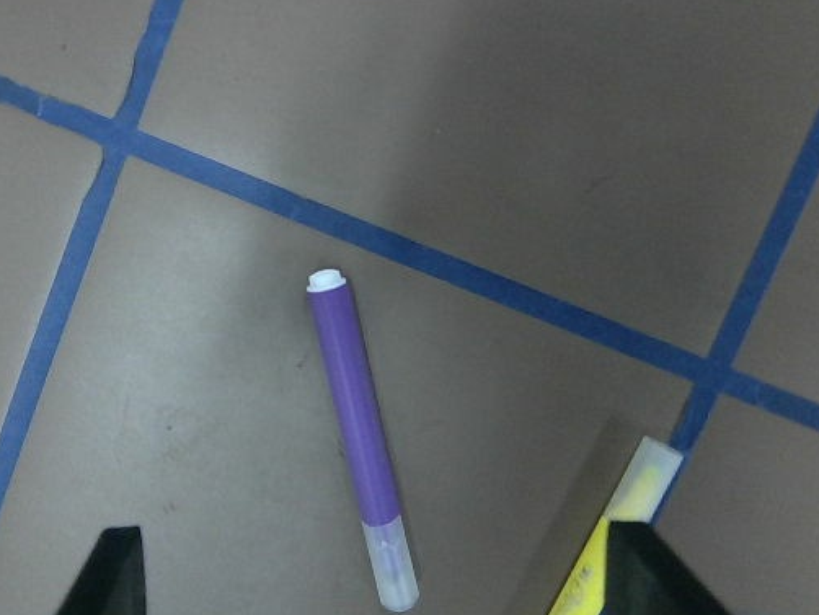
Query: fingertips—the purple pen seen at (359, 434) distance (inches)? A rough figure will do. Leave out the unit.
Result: 5
